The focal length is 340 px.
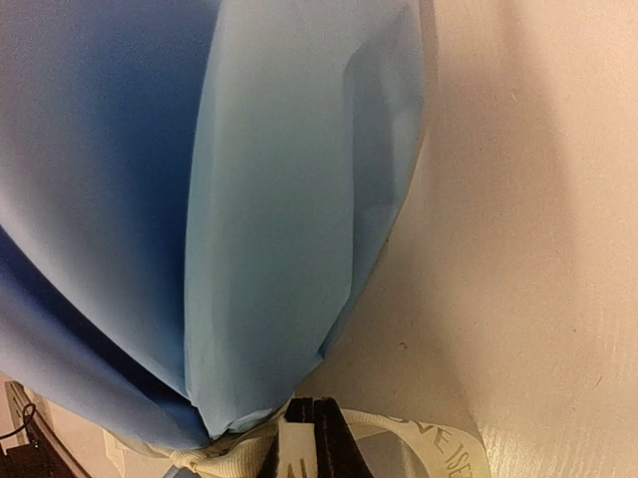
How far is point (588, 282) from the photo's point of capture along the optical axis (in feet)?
0.29

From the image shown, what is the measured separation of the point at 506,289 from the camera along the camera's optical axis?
0.10m

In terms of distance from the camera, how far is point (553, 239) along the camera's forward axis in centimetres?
9.5

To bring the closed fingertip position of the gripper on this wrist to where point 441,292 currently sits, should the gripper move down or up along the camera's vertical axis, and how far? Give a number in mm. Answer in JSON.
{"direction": "up", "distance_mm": 33}

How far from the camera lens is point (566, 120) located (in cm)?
9.2

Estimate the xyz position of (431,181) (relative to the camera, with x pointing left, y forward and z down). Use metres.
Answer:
(-0.043, 0.118, -0.021)

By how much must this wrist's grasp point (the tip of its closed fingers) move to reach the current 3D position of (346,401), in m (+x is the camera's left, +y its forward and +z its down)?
(-0.012, 0.036, 0.016)

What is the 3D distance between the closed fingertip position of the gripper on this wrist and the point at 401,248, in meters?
0.06

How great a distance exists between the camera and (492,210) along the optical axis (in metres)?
0.11

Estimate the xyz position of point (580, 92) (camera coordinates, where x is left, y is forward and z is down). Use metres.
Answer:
(-0.096, 0.088, -0.052)

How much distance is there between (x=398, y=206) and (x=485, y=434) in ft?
0.30

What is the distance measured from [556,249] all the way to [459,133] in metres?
0.05

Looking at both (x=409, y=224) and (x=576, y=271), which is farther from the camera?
(x=409, y=224)

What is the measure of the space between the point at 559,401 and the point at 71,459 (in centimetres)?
51.1

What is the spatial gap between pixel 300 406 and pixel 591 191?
4.51 inches

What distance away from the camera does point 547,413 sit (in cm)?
9.1

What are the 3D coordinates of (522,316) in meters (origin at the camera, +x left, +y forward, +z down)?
(-0.071, 0.099, 0.026)

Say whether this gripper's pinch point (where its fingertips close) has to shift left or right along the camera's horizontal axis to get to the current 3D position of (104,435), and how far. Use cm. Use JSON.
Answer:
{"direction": "left", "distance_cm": 19.8}

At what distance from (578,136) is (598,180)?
0.054 ft

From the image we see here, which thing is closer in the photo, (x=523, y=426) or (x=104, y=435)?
(x=523, y=426)

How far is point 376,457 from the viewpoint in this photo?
0.394 ft

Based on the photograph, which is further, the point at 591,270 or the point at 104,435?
the point at 104,435

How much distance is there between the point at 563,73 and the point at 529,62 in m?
0.01

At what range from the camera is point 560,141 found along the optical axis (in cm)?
9.3

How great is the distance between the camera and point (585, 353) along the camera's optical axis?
0.283 feet
